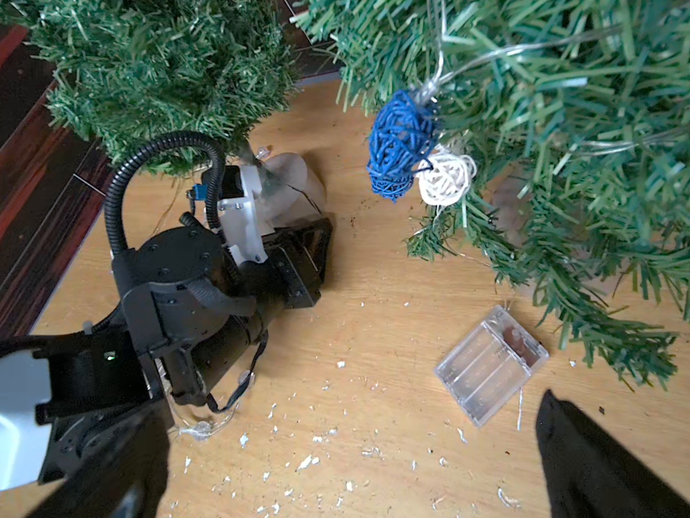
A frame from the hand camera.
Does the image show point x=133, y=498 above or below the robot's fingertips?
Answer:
below
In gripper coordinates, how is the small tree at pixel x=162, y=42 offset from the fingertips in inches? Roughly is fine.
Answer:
6 left, 2 up, 10 forward
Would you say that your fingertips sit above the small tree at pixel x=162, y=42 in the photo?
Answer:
no
